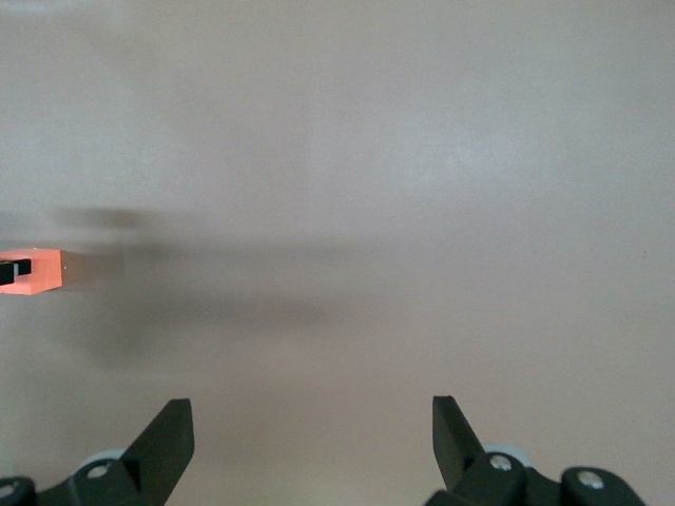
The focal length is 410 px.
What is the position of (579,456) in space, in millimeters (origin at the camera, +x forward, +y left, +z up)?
(608, -360, -305)

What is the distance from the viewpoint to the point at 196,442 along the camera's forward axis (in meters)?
0.673

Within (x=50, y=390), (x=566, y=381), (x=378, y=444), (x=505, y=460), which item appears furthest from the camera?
(x=50, y=390)

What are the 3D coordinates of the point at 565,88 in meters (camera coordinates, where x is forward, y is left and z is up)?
(0.536, -0.299, 0.221)

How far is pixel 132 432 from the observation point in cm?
68.3

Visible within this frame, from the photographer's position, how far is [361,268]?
0.602 metres

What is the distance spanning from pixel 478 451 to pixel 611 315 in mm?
573

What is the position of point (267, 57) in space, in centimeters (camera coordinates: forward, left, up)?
(57.2, 10.3, 27.8)

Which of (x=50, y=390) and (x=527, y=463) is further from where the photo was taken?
(x=50, y=390)

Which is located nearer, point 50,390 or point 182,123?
point 182,123

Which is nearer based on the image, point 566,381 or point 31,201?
point 566,381

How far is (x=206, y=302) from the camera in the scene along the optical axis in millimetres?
636

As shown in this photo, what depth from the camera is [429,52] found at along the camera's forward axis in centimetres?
54.8

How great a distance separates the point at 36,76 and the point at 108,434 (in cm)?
58.8

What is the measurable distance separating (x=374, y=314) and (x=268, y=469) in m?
0.319

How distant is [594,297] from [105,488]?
24.80 inches

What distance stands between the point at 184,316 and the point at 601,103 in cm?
67.2

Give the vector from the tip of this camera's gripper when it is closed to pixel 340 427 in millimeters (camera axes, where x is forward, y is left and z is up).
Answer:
(479, -11, -213)

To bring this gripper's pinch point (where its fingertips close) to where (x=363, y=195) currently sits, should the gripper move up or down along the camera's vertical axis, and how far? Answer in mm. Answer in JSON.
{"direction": "up", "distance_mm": 145}

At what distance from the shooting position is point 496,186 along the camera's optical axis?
564mm

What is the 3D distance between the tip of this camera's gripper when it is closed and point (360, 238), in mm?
442

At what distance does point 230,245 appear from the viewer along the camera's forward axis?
24.36 inches

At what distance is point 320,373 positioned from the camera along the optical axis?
633 millimetres

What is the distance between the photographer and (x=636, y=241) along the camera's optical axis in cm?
55.4

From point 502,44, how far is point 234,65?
1.208 feet

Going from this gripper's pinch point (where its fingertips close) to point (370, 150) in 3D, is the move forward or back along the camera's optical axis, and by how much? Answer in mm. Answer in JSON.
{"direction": "forward", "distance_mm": 412}

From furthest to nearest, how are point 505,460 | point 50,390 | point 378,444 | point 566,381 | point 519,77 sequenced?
point 50,390 → point 378,444 → point 566,381 → point 519,77 → point 505,460
